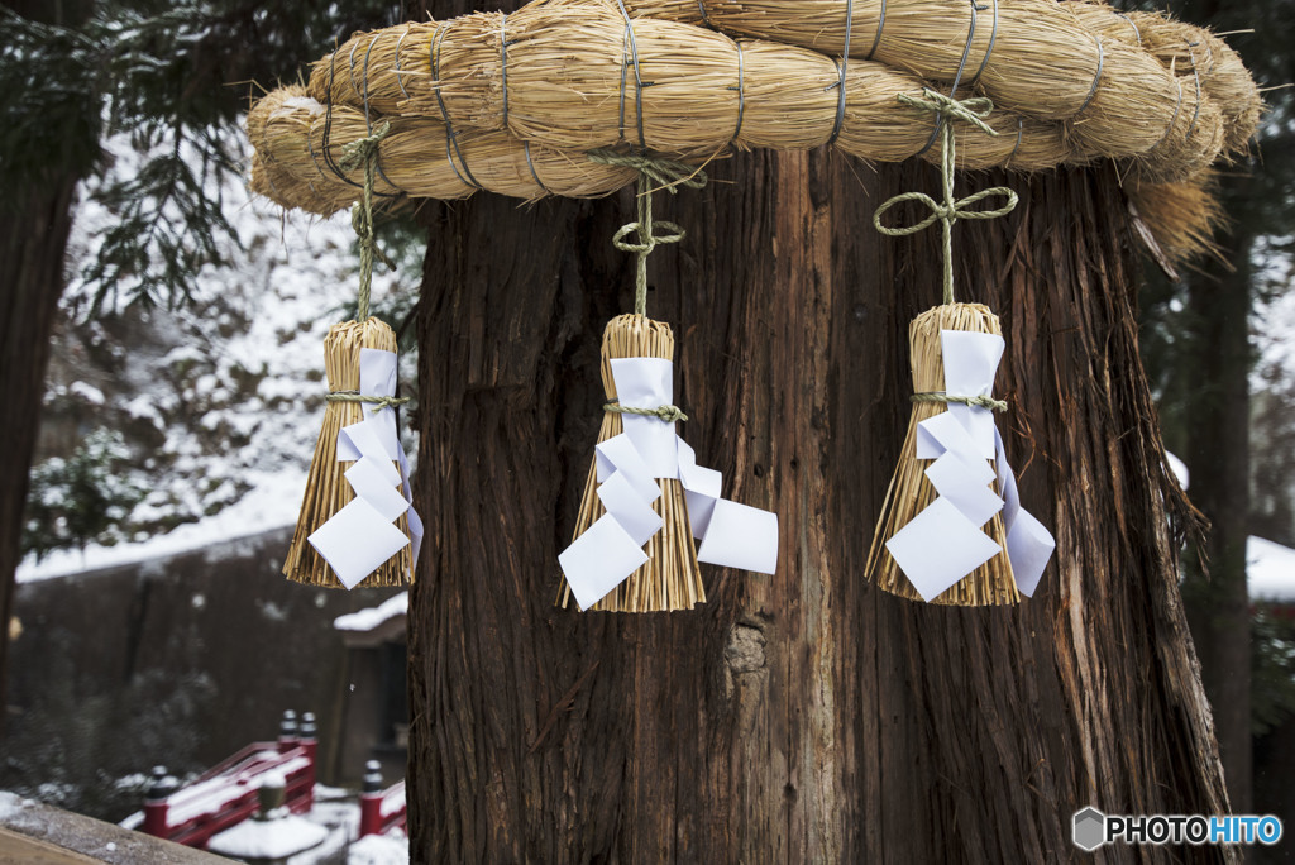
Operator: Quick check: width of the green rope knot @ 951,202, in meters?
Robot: About 0.202m, judging by the image.
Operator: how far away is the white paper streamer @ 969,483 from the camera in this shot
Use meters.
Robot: Around 1.510m.
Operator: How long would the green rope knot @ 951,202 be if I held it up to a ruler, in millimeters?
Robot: I make the green rope knot @ 951,202 about 309mm.
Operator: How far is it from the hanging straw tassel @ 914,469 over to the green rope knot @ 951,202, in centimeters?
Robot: Straight line: 41.6cm.
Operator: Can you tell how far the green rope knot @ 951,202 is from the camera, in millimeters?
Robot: About 1580mm from the camera.
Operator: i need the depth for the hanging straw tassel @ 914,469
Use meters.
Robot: The depth is 1.589m.
